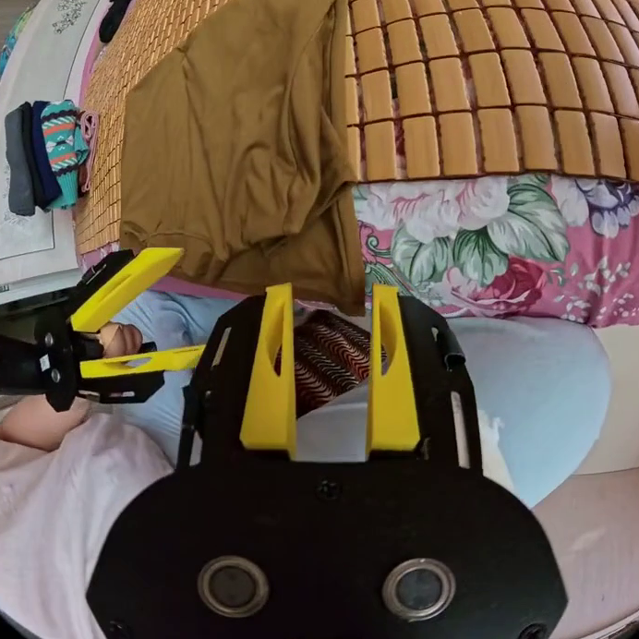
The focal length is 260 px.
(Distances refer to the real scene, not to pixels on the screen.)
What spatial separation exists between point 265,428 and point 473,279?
0.151 metres

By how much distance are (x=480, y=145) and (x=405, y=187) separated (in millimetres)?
56

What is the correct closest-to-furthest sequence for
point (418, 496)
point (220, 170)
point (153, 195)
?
point (418, 496), point (220, 170), point (153, 195)

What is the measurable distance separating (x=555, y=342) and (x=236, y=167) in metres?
0.280

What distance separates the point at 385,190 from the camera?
0.509 feet

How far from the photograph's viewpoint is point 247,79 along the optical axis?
162 millimetres

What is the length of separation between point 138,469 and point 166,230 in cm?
29.8

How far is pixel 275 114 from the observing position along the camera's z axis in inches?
6.28

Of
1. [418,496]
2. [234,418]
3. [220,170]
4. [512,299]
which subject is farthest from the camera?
[220,170]

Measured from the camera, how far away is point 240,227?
0.215 meters

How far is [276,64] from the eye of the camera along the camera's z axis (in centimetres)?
14.5

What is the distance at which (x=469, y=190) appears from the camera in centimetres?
12.9

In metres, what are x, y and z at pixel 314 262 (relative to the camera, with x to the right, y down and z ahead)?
(-0.004, -0.044, 0.198)

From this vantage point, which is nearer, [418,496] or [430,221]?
[418,496]

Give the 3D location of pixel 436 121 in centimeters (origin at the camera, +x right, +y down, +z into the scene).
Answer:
(7.2, -12.0, 12.0)

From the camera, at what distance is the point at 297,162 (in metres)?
0.165

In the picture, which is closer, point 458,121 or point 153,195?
point 458,121

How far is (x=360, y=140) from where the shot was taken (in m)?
0.149

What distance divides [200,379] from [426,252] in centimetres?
14.7

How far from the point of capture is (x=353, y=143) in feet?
0.493

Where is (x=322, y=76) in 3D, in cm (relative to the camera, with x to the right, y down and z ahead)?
(0.0, -18.1, 14.0)

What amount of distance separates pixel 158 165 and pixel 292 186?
24.3 cm

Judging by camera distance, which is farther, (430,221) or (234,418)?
(430,221)
